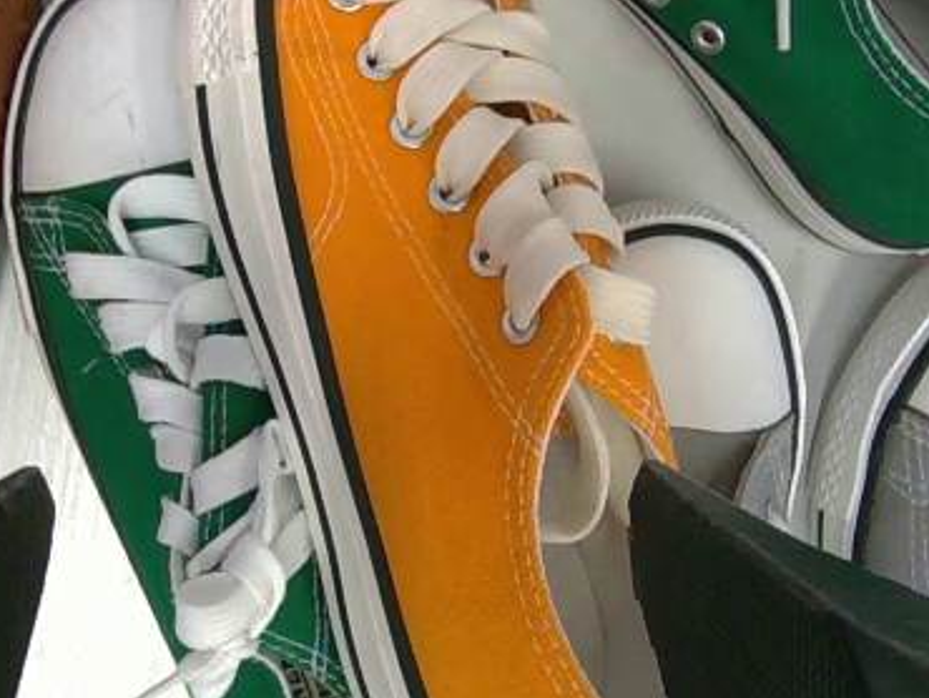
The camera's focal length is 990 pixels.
If a laser pointer held at the orange shoe @ [415, 232] put its dot on the green shoe @ [917, 121], in which direction across the image was it shining, left or right?
Answer: right
During a right-to-left gripper sweep in the camera's view, is the green shoe @ [917, 121] reached after or before the gripper's present spot?
Answer: before
Using top-left origin pixel coordinates, which of the orange shoe @ [415, 232] or the green shoe @ [917, 121] has the maximum vertical coordinate?
Answer: the orange shoe
